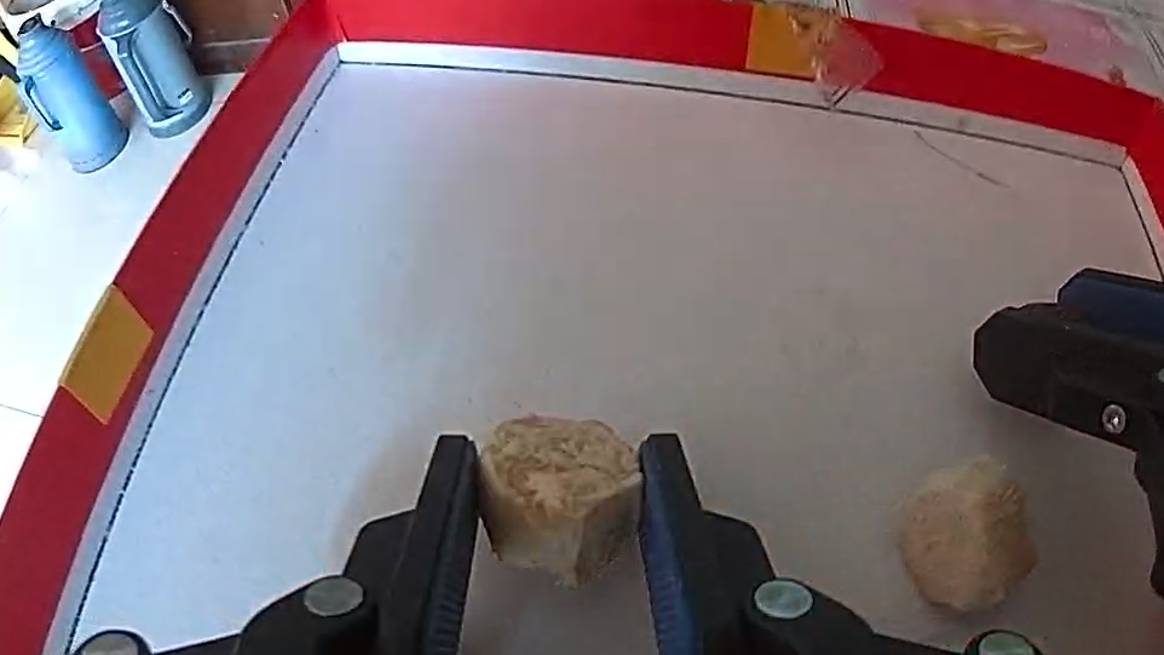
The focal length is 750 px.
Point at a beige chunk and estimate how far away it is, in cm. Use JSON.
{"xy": [557, 482], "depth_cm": 10.7}
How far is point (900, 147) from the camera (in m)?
0.180
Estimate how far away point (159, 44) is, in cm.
124.5
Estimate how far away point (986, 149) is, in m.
0.178
